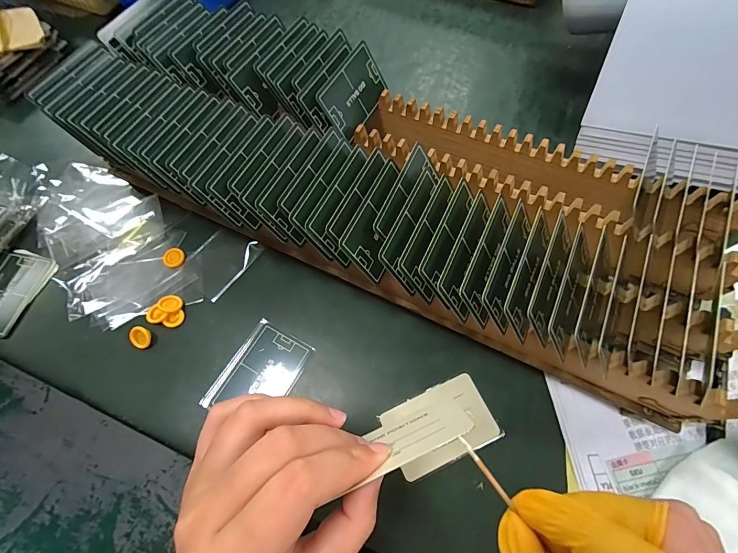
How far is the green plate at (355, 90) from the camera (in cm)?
32.0
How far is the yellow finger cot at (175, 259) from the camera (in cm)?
35.8
